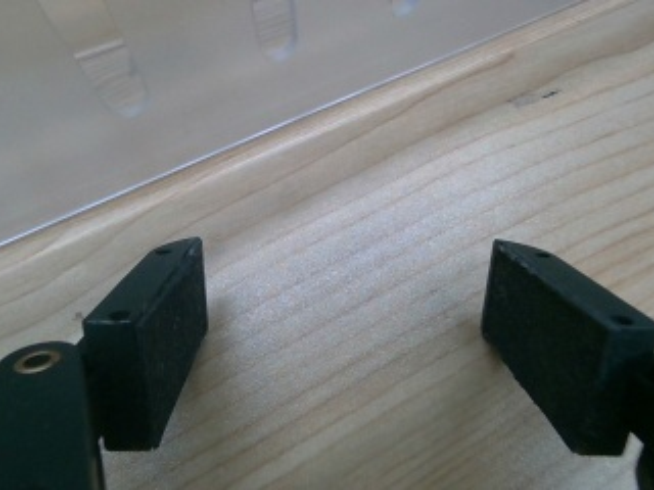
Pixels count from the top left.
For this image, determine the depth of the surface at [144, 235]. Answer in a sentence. The surface at [144, 235] sits about 5.4 in away.
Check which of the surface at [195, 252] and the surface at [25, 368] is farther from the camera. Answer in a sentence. The surface at [195, 252], it's more distant.
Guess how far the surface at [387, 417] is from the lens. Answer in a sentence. Its depth is about 5.0 in.
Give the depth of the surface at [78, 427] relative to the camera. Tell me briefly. Approximately 2.0 in.
